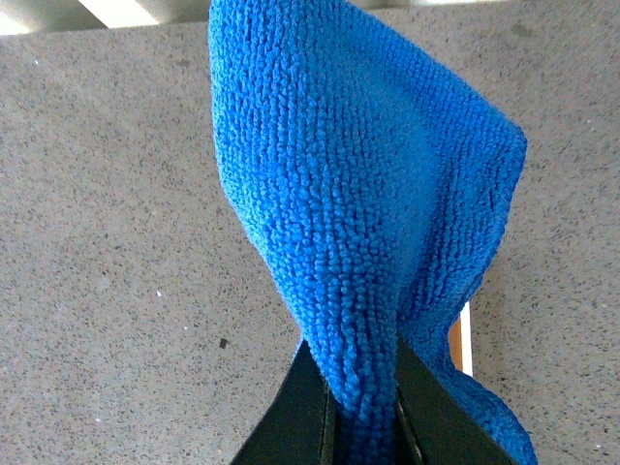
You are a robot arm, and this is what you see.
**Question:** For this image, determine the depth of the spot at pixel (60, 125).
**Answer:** approx. 36.1 cm

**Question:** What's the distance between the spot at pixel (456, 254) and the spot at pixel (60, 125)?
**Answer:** approx. 38.9 cm

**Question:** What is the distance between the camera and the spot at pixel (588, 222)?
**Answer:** approx. 25.8 cm

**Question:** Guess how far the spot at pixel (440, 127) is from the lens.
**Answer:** approx. 12.4 cm

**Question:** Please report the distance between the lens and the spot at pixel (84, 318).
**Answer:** approx. 31.7 cm

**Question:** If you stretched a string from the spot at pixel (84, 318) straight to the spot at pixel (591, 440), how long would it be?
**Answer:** approx. 37.2 cm

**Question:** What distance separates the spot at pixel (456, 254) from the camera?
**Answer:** approx. 11.2 cm

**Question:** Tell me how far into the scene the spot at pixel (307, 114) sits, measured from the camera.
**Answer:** approx. 8.0 cm

